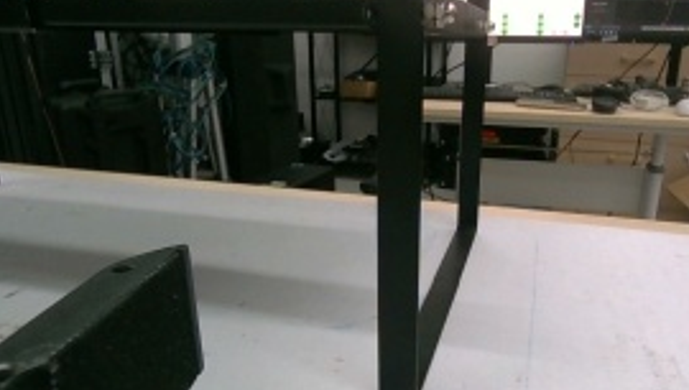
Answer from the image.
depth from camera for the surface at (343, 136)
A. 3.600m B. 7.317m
A
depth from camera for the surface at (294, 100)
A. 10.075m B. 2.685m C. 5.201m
B
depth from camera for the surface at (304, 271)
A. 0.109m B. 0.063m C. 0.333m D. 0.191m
C
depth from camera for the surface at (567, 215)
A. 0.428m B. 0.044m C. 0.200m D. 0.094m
A
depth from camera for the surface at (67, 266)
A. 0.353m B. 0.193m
A
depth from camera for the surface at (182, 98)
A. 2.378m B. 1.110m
A
